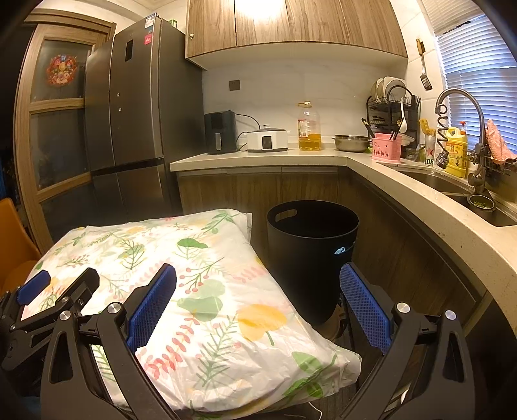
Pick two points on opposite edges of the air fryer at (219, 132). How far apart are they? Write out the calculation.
Actual span: about 22.8 cm
Edge pixels: (204, 133), (237, 131)
Span in the image = sqrt((237 - 204)^2 + (133 - 131)^2) = 33 px
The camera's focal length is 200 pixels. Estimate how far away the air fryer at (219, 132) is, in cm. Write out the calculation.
Distance from the camera = focal length * actual span / span in the image = 200 * 22.8 / 33 = 138.2 cm
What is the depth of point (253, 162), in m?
0.999
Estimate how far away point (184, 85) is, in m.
1.102
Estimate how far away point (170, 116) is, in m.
1.022
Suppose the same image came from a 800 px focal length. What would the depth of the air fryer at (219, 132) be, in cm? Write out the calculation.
Distance from the camera = focal length * actual span / span in the image = 800 * 22.8 / 33 = 552.7 cm
